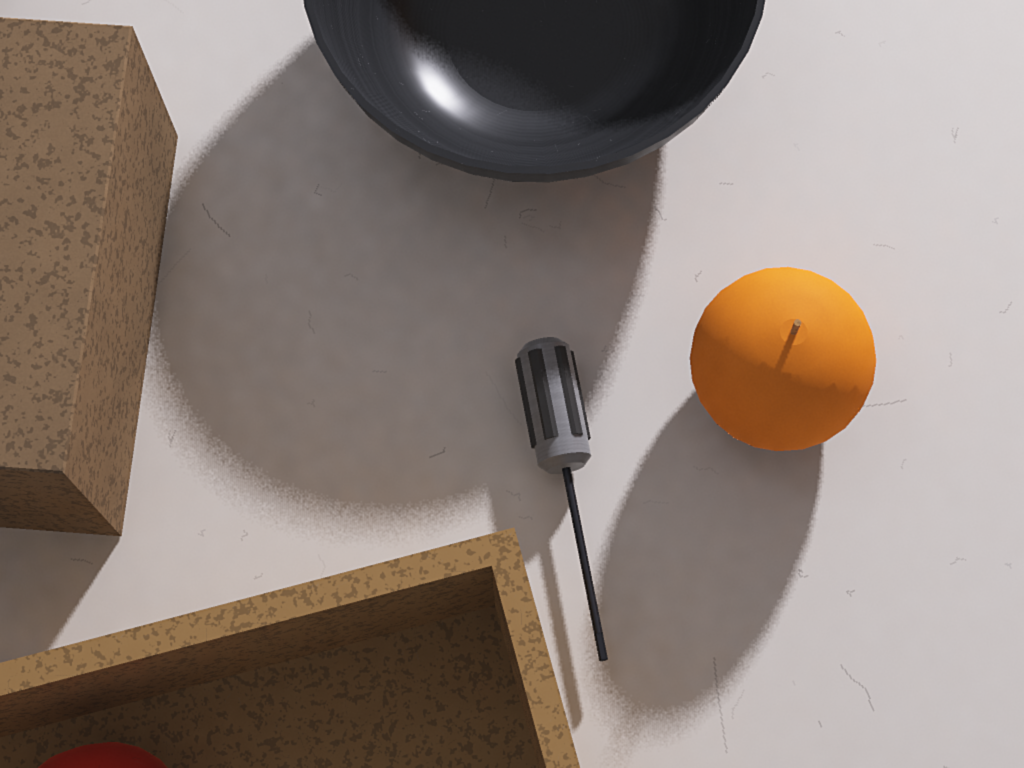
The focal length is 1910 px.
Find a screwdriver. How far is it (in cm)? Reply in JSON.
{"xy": [559, 435], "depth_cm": 70.8}
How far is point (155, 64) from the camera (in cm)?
77.8
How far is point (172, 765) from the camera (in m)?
0.691
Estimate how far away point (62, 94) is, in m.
0.670
